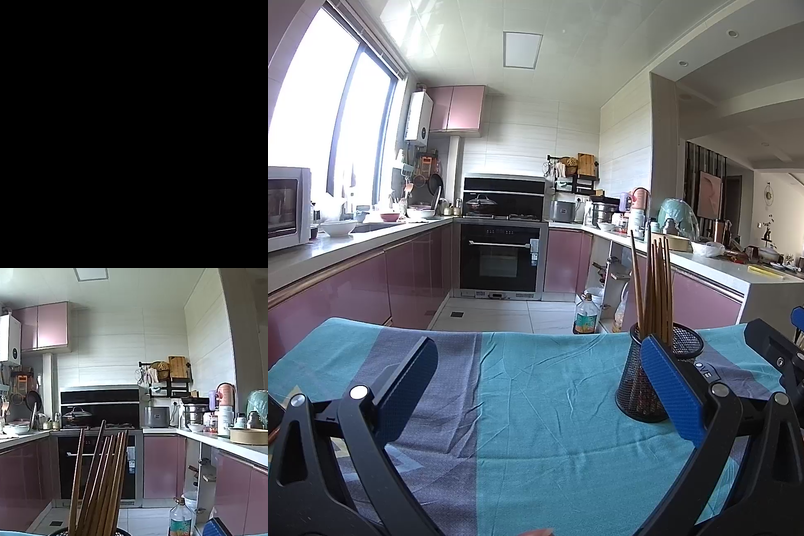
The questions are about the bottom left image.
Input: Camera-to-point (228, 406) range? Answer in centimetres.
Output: Approximately 178 centimeters
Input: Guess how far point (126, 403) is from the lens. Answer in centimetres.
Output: Approximately 289 centimeters
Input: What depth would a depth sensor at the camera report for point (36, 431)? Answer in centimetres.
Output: Approximately 229 centimeters
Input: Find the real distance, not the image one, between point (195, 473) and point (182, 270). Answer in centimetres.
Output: Approximately 189 centimeters
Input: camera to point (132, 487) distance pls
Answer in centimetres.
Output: Approximately 240 centimeters
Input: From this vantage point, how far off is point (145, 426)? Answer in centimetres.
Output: Approximately 267 centimeters
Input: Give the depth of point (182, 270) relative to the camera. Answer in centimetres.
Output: Approximately 221 centimeters
